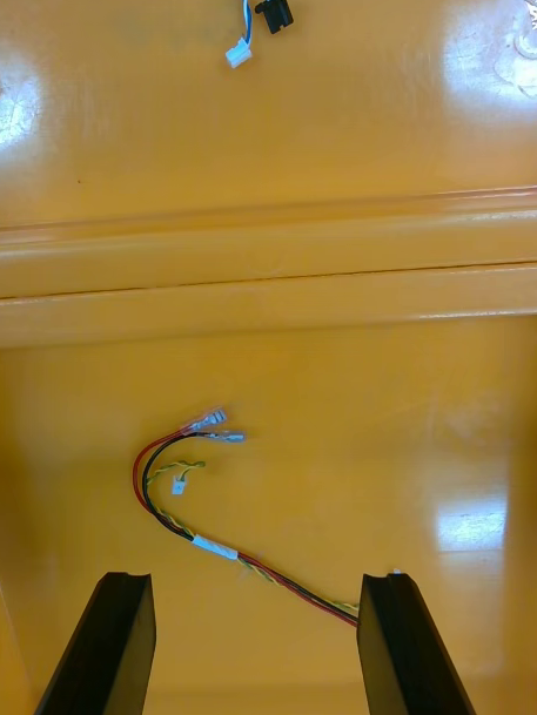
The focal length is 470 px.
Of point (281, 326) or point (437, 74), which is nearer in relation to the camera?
point (281, 326)

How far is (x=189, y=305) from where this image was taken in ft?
0.44

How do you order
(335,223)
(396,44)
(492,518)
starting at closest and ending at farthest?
(335,223) → (396,44) → (492,518)

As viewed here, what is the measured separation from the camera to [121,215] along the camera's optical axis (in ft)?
0.61

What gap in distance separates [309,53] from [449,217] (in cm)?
9.2

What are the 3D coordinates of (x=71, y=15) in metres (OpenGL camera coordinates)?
(-0.072, 0.124, -0.166)

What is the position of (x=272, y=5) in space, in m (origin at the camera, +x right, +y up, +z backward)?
(0.001, 0.122, -0.160)

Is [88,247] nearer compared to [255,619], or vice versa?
[88,247]

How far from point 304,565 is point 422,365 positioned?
0.12 metres

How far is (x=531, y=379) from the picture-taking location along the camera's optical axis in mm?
211

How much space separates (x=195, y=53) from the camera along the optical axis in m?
0.17

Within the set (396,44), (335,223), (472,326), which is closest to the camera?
(335,223)

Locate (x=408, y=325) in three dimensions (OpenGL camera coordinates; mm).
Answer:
(61, 14, -202)

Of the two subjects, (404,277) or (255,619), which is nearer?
(404,277)

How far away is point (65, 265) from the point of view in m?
0.13

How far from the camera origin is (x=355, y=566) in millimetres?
242

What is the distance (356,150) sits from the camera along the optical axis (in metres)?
0.18

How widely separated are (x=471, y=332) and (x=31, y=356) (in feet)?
0.64

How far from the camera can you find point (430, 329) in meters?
0.20

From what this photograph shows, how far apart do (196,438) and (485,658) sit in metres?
0.21

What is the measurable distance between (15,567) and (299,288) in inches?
8.79

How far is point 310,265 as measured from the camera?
0.429 feet

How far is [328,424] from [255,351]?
0.160 feet
